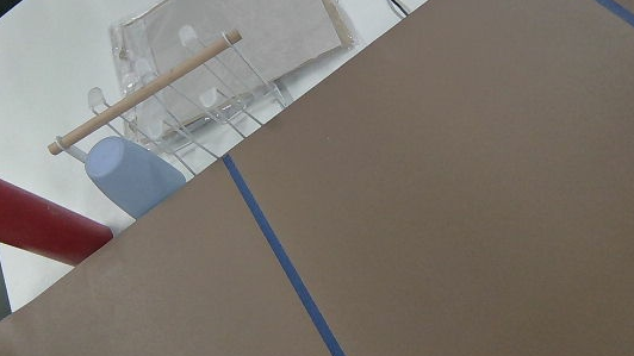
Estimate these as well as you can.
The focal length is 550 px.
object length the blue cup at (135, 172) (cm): 9.6
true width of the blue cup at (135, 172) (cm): 6.9
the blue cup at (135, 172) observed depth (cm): 60.8
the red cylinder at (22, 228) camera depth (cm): 60.3
